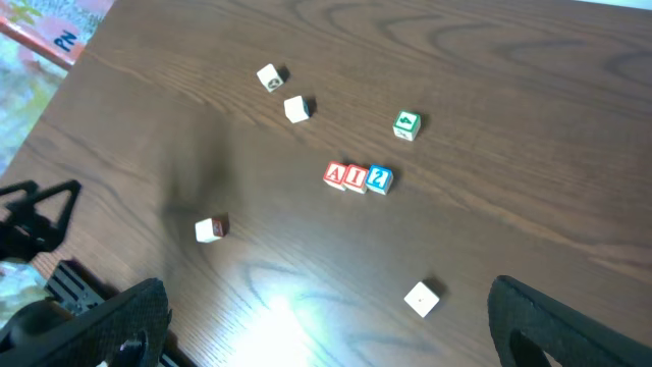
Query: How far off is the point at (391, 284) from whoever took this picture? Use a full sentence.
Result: The depth at the point at (391, 284) is 445 millimetres.
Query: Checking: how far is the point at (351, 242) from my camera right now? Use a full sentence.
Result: The estimated depth of the point at (351, 242) from the camera is 478 millimetres.
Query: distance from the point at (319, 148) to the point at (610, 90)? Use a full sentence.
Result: The real-world distance between the point at (319, 148) and the point at (610, 90) is approximately 403 millimetres.
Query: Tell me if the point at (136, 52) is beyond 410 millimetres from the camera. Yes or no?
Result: yes
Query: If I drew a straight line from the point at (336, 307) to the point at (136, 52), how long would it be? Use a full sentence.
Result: The actual distance between the point at (336, 307) and the point at (136, 52) is close to 713 millimetres.
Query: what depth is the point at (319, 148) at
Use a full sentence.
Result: The camera is separated from the point at (319, 148) by 536 millimetres.
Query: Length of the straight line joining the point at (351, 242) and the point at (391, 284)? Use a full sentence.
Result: The vector from the point at (351, 242) to the point at (391, 284) has a length of 80 millimetres.
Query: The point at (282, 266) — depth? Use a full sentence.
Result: The camera sees the point at (282, 266) at a depth of 500 millimetres.
